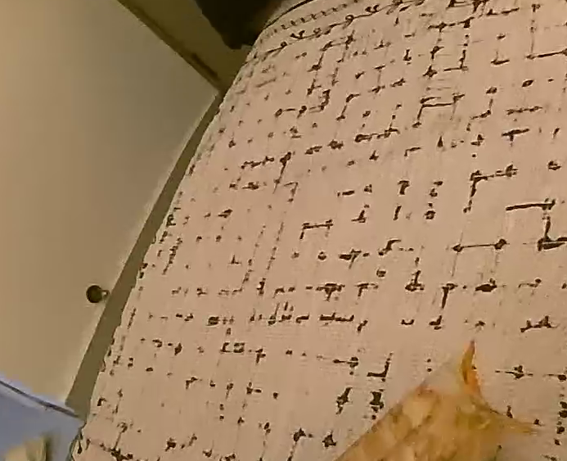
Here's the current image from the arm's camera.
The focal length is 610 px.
Range to the point at (427, 20)? Answer: About 38.5 cm
How far back from the lens is the point at (246, 146)? Answer: About 45.3 cm
Where along the depth axis is the point at (278, 177), counting from the camera? Answer: About 41.3 cm
how far past the point at (185, 261) is the point at (191, 42), depth-wise Answer: About 111.8 cm
